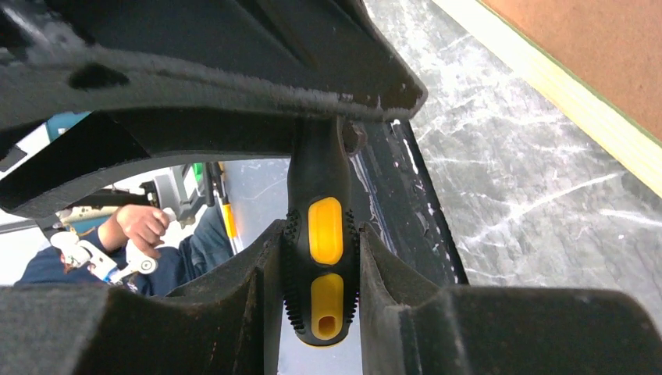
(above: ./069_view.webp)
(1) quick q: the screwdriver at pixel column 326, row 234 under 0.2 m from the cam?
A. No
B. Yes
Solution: B
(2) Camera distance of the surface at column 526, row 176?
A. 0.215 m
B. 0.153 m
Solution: A
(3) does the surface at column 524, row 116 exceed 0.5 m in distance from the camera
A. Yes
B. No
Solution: B
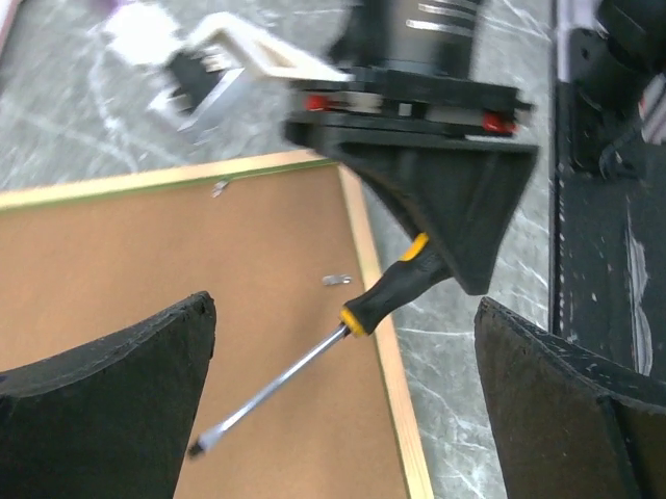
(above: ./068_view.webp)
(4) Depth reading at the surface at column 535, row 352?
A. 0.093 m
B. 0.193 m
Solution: A
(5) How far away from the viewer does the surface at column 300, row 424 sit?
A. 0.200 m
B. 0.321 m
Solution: B
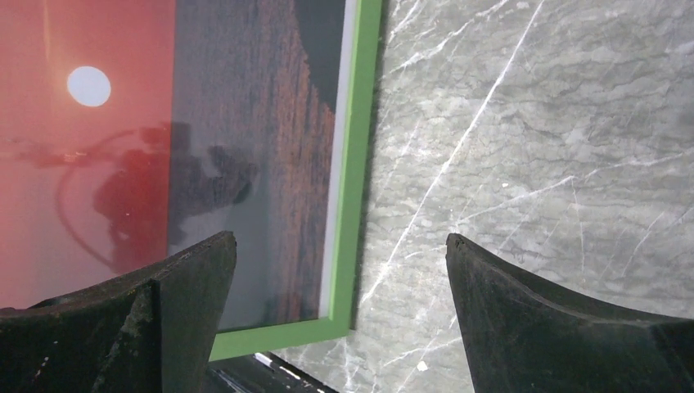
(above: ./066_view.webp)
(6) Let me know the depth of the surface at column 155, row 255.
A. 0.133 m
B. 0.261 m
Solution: B
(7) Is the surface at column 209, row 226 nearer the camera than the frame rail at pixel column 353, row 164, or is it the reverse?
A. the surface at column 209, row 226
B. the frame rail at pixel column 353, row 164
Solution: A
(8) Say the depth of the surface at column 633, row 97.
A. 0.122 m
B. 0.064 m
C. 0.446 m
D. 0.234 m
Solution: D
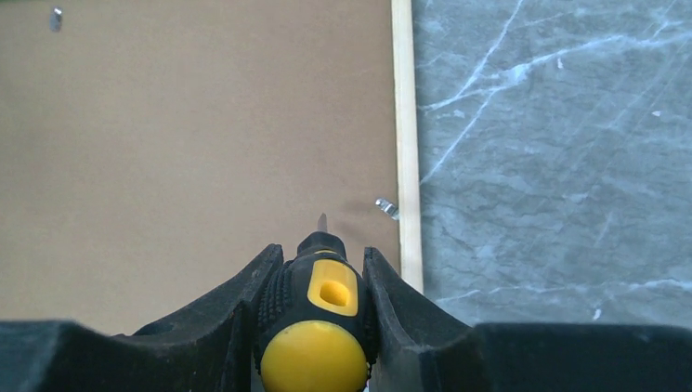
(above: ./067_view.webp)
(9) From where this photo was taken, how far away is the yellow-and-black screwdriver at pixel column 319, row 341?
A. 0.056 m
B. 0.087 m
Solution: B
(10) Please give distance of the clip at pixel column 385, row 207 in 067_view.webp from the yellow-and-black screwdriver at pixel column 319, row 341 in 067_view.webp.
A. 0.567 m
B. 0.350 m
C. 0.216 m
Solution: C
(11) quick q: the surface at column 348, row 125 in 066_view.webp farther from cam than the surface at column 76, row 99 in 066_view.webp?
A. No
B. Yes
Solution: B
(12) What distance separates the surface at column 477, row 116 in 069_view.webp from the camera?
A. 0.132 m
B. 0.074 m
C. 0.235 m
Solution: C
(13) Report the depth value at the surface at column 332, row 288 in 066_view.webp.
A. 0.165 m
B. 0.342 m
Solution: B
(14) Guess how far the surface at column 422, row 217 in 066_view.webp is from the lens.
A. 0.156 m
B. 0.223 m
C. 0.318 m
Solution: C
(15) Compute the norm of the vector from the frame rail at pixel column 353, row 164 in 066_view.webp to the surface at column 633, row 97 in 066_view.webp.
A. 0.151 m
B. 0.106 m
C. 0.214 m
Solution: C
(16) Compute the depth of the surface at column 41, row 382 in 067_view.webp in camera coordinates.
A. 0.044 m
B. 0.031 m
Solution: B
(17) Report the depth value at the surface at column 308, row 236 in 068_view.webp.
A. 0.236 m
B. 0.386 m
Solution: B
